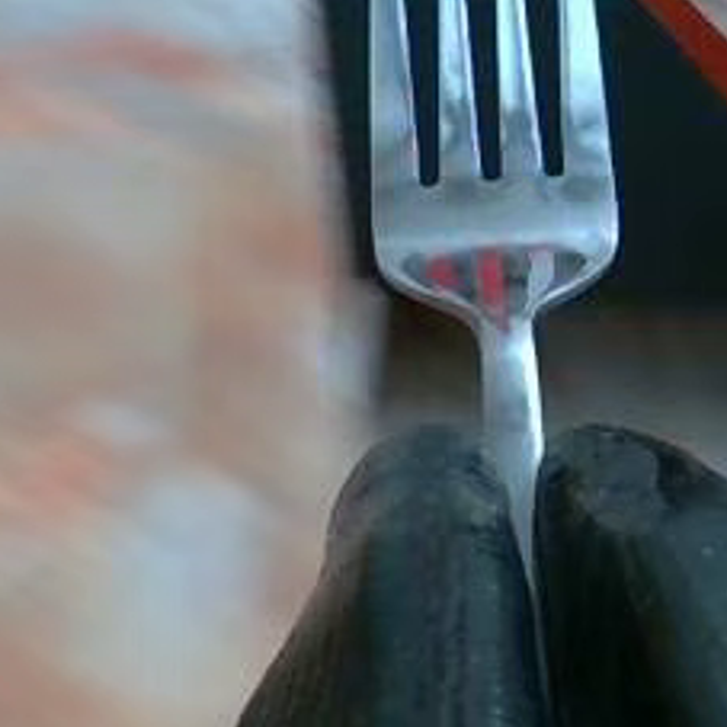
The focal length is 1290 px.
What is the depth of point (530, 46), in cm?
13.4
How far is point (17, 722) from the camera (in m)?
0.193
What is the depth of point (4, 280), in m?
0.310
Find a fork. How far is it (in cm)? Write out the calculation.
Pixel: (491, 248)
Edge pixels: (373, 231), (615, 205)
Size in pixels = √((615 − 373)² + (231 − 205)²) = 243 px
Actual size ≈ 2.3 cm
Depth = focal length × actual size ÷ size in pixels = 1290 × 2.3 ÷ 243 = 12.2 cm
